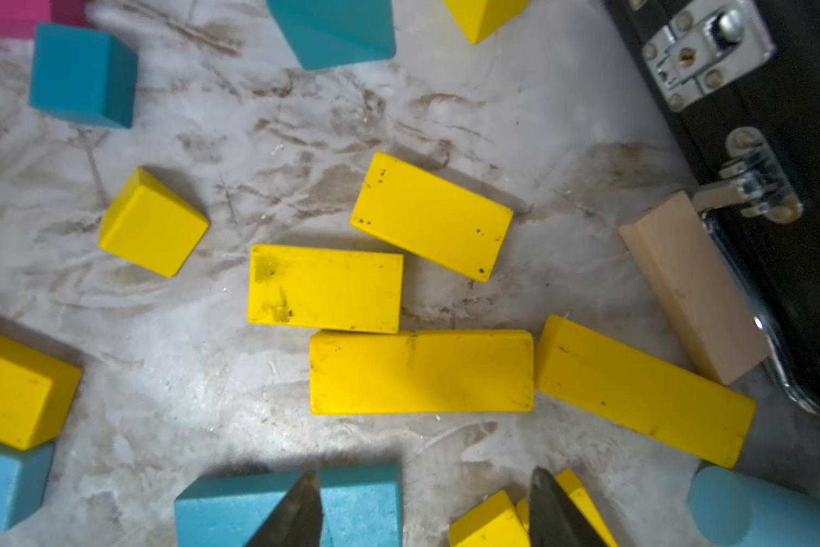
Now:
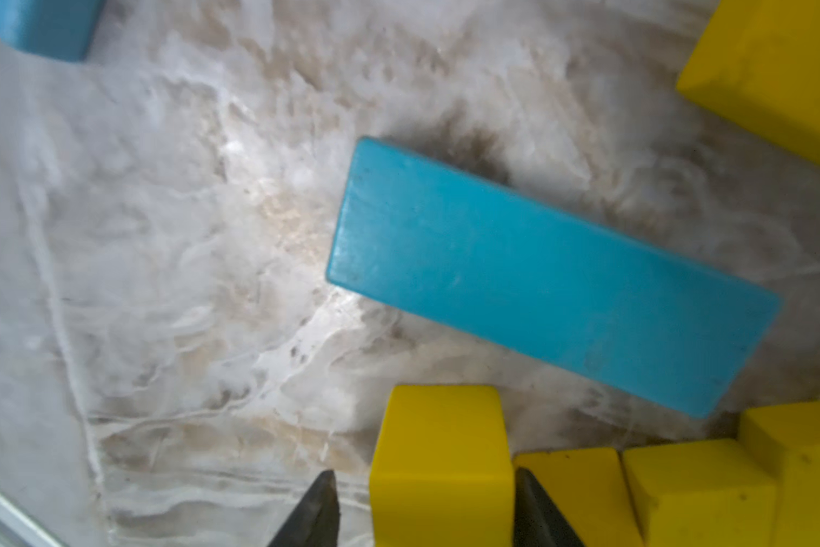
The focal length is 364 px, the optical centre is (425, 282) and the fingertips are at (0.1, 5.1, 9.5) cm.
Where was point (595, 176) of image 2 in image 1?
[307, 448]
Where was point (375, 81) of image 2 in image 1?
[187, 454]
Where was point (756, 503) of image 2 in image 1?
out of view
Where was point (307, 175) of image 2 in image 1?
[167, 511]
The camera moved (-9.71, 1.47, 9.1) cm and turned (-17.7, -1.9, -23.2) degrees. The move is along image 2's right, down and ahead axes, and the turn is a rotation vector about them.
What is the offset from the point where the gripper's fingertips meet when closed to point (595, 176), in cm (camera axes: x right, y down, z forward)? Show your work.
Match in image 1: (307, 448)
Lens distortion: small
With the camera's turn undone = (307, 448) rotated by (17.7, 1.9, 23.2) degrees = (297, 276)
Shift in x = 297 - 595 = -298 px
Pixels from centre = 297 - 425 = -128 px
Depth = (focal length * move right - pixels from centre * move ahead) / shift = (364 * (-9.71) - (-128) * 9.1) / (-298) = (-3534.44 - (-1164.8)) / (-298) = -2369.64 / (-298) = 8.0 cm
Right of the camera = (x - centre x) * depth / focal length = (595 - 425) * 8.0 / 364 = 3.7 cm
Down from the camera = (y - centre y) * depth / focal length = (176 - 282) * 8.0 / 364 = -2.3 cm
From the fingertips = (right, down, depth) - fingertips = (3.7, -2.3, 8.0) - (0.1, 5.1, 9.5) = (3.6, -7.4, -1.5) cm
If I closed now, would that point be between the fingertips? no
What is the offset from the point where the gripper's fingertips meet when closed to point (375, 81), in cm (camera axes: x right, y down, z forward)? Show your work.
Match in image 1: (187, 454)
Lens distortion: small
With the camera's turn undone = (187, 454) rotated by (17.7, 1.9, 23.2) degrees = (192, 237)
Shift in x = 192 - 375 = -183 px
Pixels from centre = 192 - 425 = -233 px
Depth = (focal length * move right - pixels from centre * move ahead) / shift = (364 * (-9.71) - (-233) * 9.1) / (-183) = (-3534.44 - (-2120.3)) / (-183) = -1414.14 / (-183) = 7.7 cm
Right of the camera ~ -1.1 cm
Down from the camera ~ -4.0 cm
From the fingertips = (right, down, depth) - fingertips = (-1.1, -4.0, 7.7) - (0.1, 5.1, 9.5) = (-1.2, -9.1, -1.8) cm
If I closed now, would that point be between the fingertips? no
